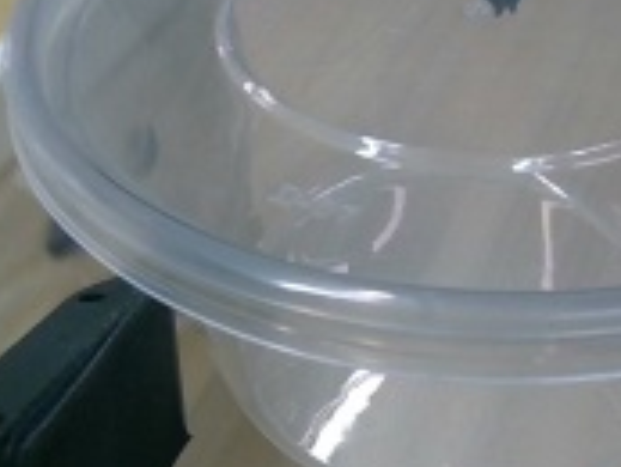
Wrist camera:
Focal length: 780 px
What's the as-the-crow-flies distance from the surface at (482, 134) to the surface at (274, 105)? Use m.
0.043 m.

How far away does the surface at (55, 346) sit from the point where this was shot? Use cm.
8.2 cm.

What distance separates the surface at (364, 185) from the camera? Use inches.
6.5 in.

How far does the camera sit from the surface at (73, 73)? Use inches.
4.1 in.

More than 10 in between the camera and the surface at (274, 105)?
Nope.

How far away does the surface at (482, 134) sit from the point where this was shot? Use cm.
16.0 cm.

